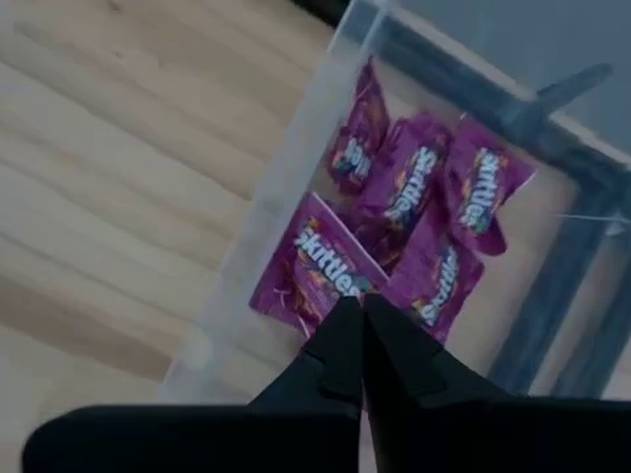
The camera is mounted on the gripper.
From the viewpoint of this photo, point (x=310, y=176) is 12 in away.
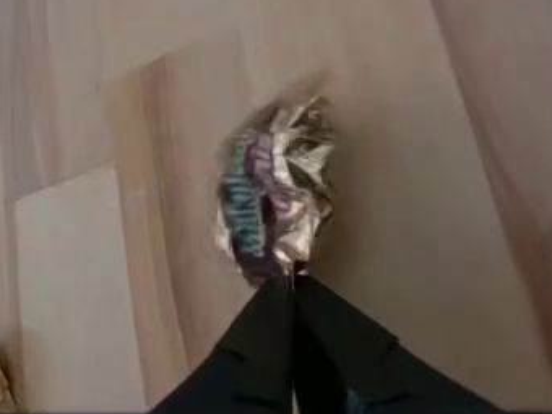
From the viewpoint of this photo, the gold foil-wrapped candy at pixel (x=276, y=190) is 4 in away.
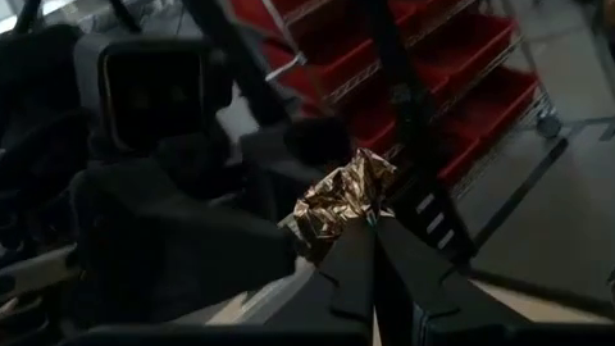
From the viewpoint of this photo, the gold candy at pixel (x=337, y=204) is 4 in away.
